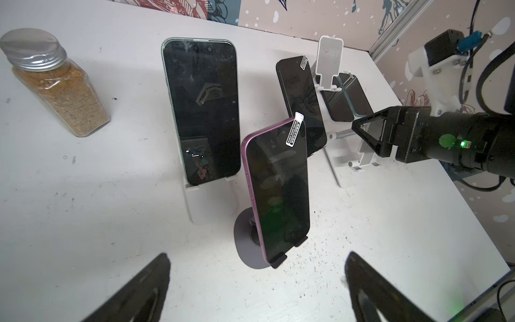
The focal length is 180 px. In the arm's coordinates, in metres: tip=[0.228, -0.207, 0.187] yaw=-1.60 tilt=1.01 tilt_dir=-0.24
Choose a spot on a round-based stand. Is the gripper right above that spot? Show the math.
Round-based stand: at (245, 231)
Going straight down, the gripper lands at: (212, 265)
Error right in the picture ≈ 0.044 m
Error up in the picture ≈ 0.041 m
Picture right, in the arm's axes = (cos(yaw), sin(yaw)) = (cos(-1.60), sin(-1.60)) = (-0.029, -1.000)
Picture up, in the arm's axes = (-sin(yaw), cos(yaw)) = (1.000, -0.029)
Move = error right × picture right + error up × picture up = 0.044 × (-0.029, -1.000) + 0.041 × (1.000, -0.029) = (0.040, -0.045) m
New position = tip + move = (0.228, -0.207) + (0.040, -0.045) = (0.268, -0.252) m
Length of the move = √(0.040² + (-0.045)²) = 0.060 m
Lined up (within 0.02 m)? 0.060 ≥ 0.02, so no
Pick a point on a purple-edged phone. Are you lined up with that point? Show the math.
Purple-edged phone: at (274, 161)
Going straight down, the gripper lands at: (212, 265)
Error right in the picture ≈ 0.030 m
Error up in the picture ≈ 0.077 m
Picture right, in the arm's axes = (cos(yaw), sin(yaw)) = (cos(-1.60), sin(-1.60)) = (-0.029, -1.000)
Picture up, in the arm's axes = (-sin(yaw), cos(yaw)) = (1.000, -0.029)
Move = error right × picture right + error up × picture up = 0.030 × (-0.029, -1.000) + 0.077 × (1.000, -0.029) = (0.076, -0.032) m
New position = tip + move = (0.228, -0.207) + (0.076, -0.032) = (0.304, -0.239) m
Length of the move = √(0.076² + (-0.032)²) = 0.082 m
Lined up (within 0.02 m)? 0.082 ≥ 0.02, so no
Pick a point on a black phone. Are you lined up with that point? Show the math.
Black phone: at (199, 62)
Going straight down, the gripper lands at: (212, 265)
Error right in the picture ≈ -0.050 m
Error up in the picture ≈ 0.159 m
Picture right, in the arm's axes = (cos(yaw), sin(yaw)) = (cos(-1.60), sin(-1.60)) = (-0.029, -1.000)
Picture up, in the arm's axes = (-sin(yaw), cos(yaw)) = (1.000, -0.029)
Move = error right × picture right + error up × picture up = -0.050 × (-0.029, -1.000) + 0.159 × (1.000, -0.029) = (0.160, 0.045) m
New position = tip + move = (0.228, -0.207) + (0.160, 0.045) = (0.388, -0.162) m
Length of the move = √(0.160² + 0.045²) = 0.166 m
Lined up (within 0.02 m)? 0.166 ≥ 0.02, so no
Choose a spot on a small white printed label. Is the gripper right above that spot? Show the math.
Small white printed label: at (299, 117)
Going straight down, the gripper lands at: (212, 265)
Error right in the picture ≈ 0.048 m
Error up in the picture ≈ 0.111 m
Picture right, in the arm's axes = (cos(yaw), sin(yaw)) = (cos(-1.60), sin(-1.60)) = (-0.029, -1.000)
Picture up, in the arm's axes = (-sin(yaw), cos(yaw)) = (1.000, -0.029)
Move = error right × picture right + error up × picture up = 0.048 × (-0.029, -1.000) + 0.111 × (1.000, -0.029) = (0.110, -0.051) m
New position = tip + move = (0.228, -0.207) + (0.110, -0.051) = (0.338, -0.258) m
Length of the move = √(0.110² + (-0.051)²) = 0.121 m
Lined up (within 0.02 m)? 0.121 ≥ 0.02, so no
